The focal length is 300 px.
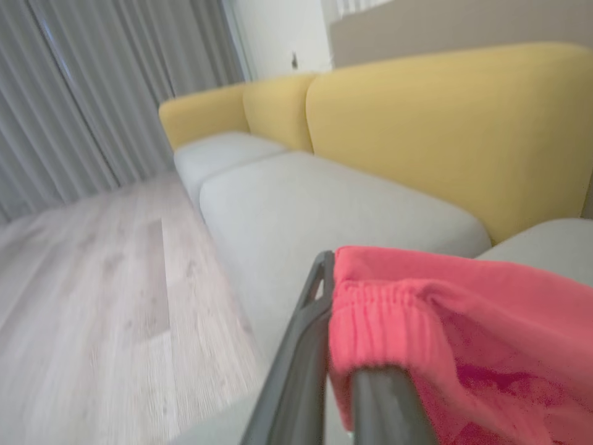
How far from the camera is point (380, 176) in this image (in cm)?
109.7

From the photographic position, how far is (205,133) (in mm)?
2586

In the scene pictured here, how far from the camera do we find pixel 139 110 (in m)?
3.167

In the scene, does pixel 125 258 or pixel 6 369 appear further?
pixel 125 258

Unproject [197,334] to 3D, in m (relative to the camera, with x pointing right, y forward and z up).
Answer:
(-0.338, 1.064, -0.386)

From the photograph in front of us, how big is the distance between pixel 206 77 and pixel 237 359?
3.131 meters

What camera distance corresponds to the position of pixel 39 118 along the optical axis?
2891mm

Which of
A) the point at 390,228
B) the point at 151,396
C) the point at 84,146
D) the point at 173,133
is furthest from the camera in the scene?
the point at 84,146

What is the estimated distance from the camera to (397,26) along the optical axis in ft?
3.916

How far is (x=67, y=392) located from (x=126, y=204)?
190.8cm

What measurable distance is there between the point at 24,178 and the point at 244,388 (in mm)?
3322

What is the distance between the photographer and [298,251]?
2.268 ft

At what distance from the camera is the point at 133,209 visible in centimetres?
247.5

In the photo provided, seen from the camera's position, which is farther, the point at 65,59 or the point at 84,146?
the point at 84,146

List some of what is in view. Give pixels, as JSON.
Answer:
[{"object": "garment", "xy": [496, 346]}]

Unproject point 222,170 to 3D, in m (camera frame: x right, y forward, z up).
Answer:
(-0.344, 1.498, 0.247)

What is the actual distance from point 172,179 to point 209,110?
0.840 meters

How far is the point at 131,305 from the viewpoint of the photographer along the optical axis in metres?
1.326
